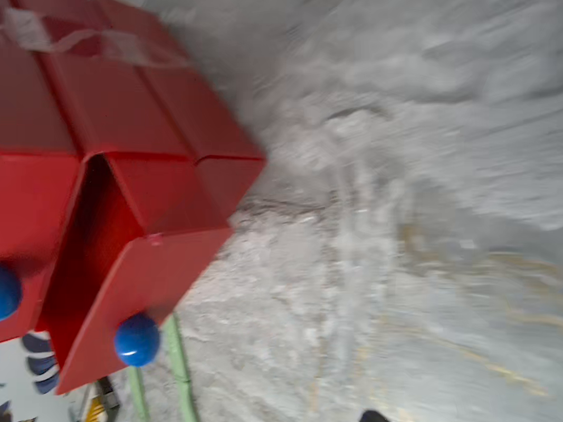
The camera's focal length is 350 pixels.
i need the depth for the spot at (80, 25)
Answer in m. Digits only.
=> 0.227
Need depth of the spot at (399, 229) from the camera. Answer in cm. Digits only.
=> 23.1
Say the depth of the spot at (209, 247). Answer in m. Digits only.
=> 0.202
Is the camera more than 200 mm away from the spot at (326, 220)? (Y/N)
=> Y.
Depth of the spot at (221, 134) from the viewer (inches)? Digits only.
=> 10.0
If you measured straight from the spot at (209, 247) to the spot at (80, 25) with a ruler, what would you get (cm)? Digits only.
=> 17.4
